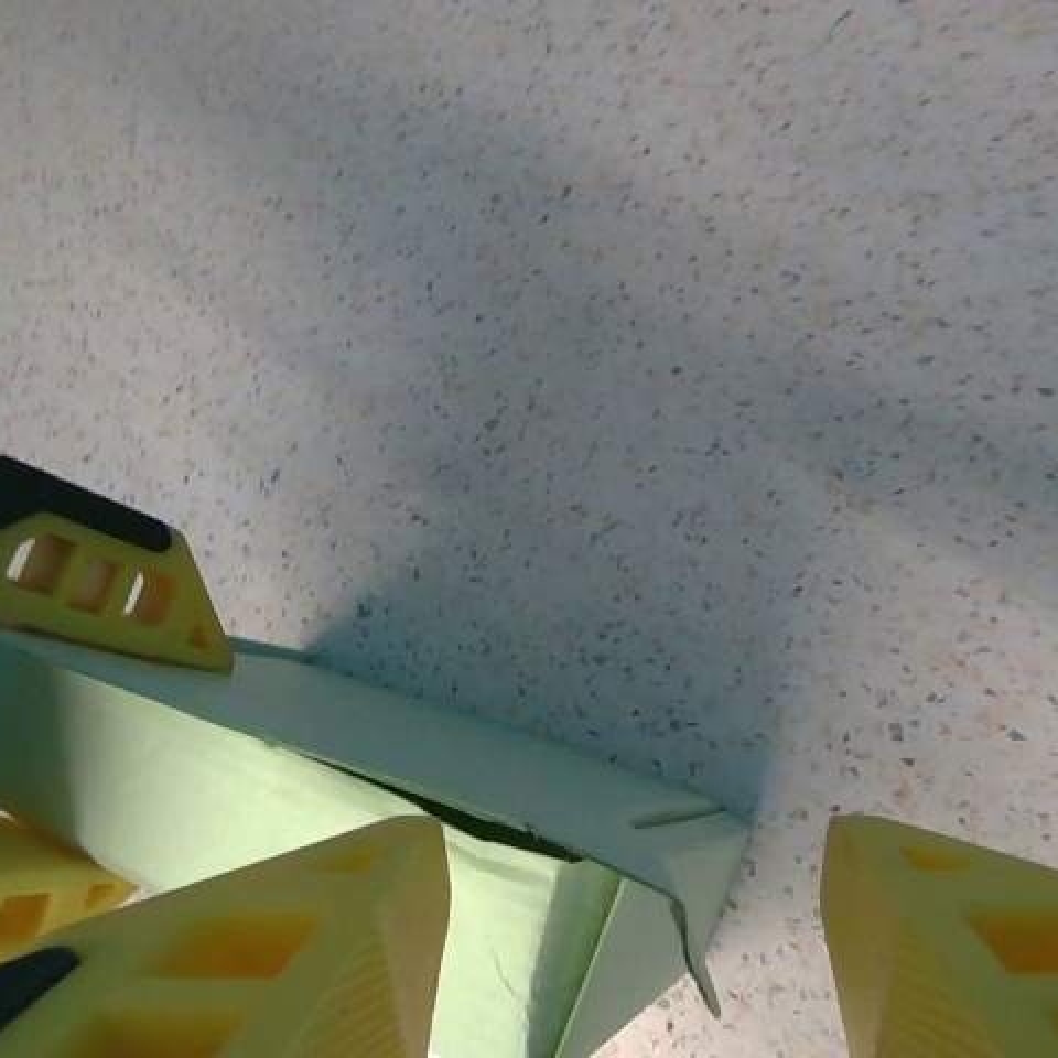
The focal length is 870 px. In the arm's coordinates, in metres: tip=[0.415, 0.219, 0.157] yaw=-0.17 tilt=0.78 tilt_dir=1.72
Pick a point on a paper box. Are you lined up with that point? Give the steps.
Paper box: at (589, 869)
Where the gripper would land if lowered straight down: (795, 808)
Error right in the image ≈ -0.019 m
Error up in the image ≈ -0.005 m
Image right, in the arm's axes = (cos(yaw), sin(yaw)) = (cos(-0.17), sin(-0.17)) = (0.986, -0.169)
Image up, in the arm's axes = (-sin(yaw), cos(yaw)) = (0.169, 0.986)
Move = error right × image right + error up × image up = -0.019 × (0.986, -0.169) + (-0.005) × (0.169, 0.986) = (-0.020, -0.002) m
New position = tip + move = (0.415, 0.219) + (-0.020, -0.002) = (0.395, 0.217) m
Length of the move = √((-0.020)² + (-0.002)²) = 0.02010 m
Lined up (within 0.02 m)? 0.02010 ≥ 0.02, so no
